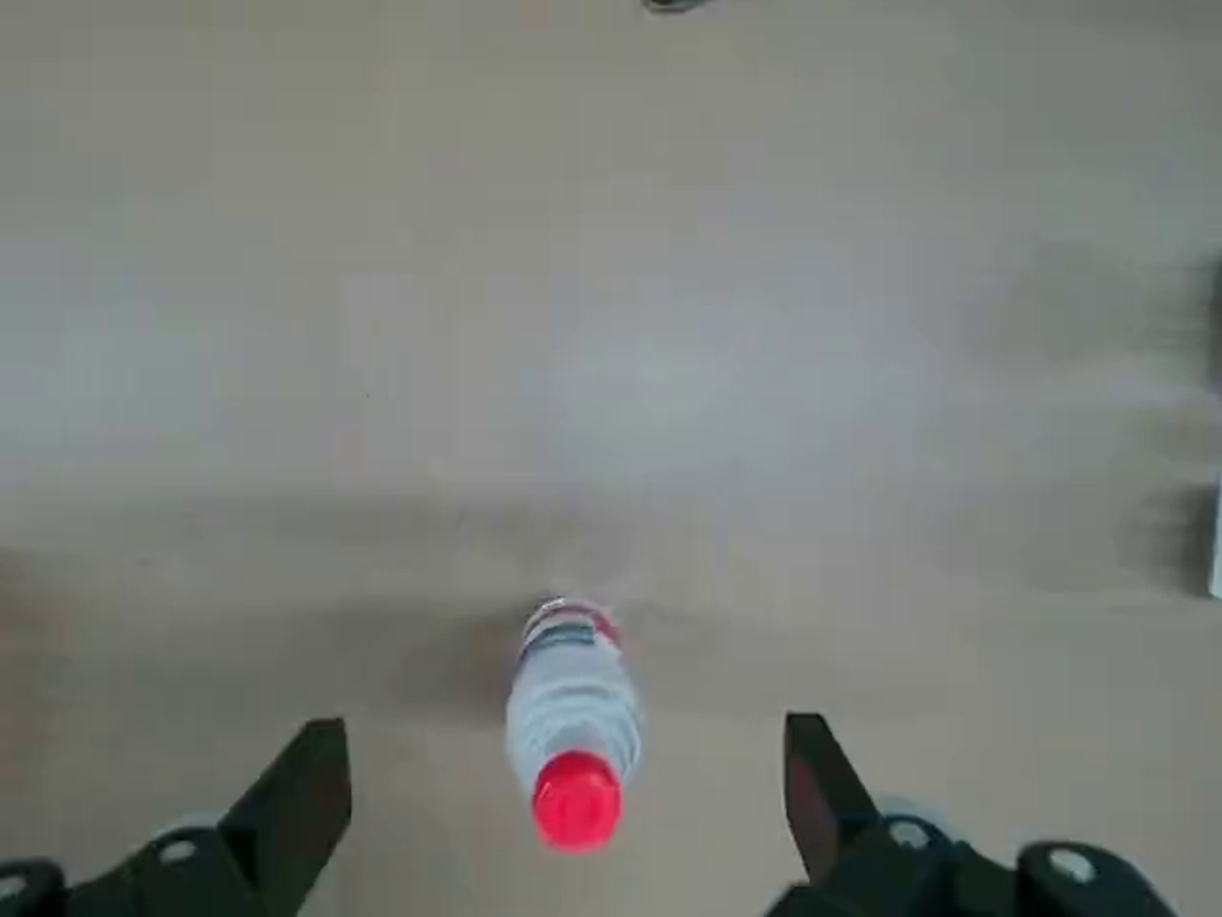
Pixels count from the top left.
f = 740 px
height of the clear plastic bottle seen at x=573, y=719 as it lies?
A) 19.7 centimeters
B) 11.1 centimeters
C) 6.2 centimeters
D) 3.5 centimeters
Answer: A
